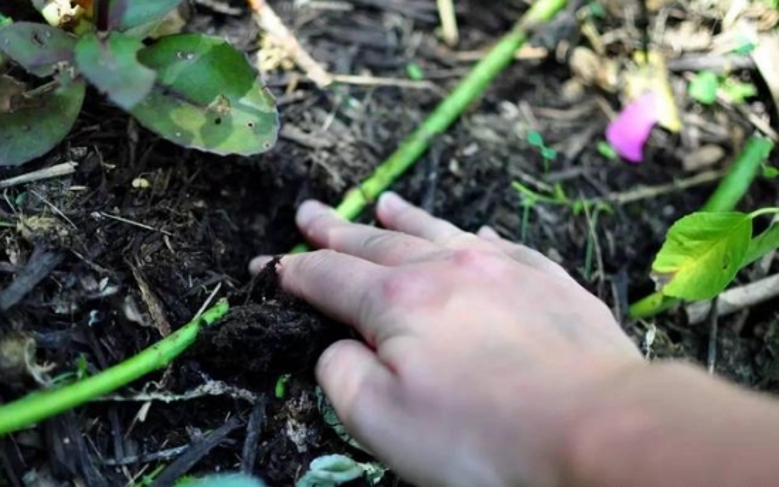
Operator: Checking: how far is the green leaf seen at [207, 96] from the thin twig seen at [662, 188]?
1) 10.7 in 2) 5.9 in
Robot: 1)
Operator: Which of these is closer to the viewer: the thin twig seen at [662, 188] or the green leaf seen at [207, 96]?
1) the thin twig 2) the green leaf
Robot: 2)
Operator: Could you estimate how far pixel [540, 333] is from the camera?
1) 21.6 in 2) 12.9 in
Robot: 1)
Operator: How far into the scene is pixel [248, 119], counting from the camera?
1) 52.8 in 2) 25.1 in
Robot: 2)
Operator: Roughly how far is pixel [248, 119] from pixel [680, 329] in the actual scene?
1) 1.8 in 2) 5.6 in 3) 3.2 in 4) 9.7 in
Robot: 4)
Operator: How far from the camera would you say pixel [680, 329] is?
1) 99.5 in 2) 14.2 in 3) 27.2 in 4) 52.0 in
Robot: 3)
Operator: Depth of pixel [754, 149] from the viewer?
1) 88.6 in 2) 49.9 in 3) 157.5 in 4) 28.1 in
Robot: 4)
